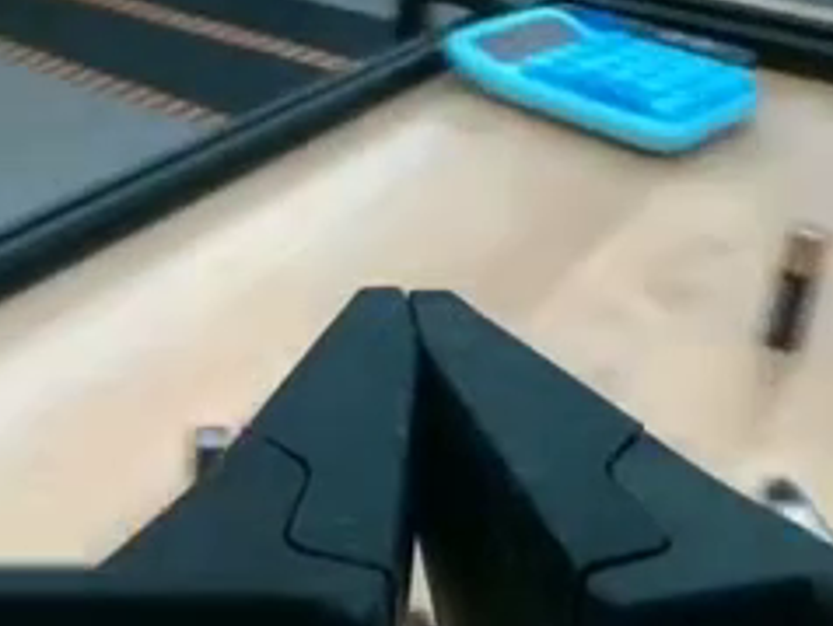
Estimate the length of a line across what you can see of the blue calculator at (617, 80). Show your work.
Actual size ≈ 16.5 cm
Endpoints: (463, 28), (735, 121)
Size in the image = √((735 - 463)² + (121 - 28)²) = 287 px
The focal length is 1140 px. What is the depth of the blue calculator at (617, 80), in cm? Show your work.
Depth = focal length · actual size / size in the image = 1140 · 16.5 / 287 = 65.5 cm
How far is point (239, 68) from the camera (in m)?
3.081
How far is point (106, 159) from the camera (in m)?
2.512
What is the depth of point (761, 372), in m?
0.408
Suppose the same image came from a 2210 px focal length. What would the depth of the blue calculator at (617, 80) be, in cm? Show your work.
Depth = focal length · actual size / size in the image = 2210 · 16.5 / 287 = 127.1 cm
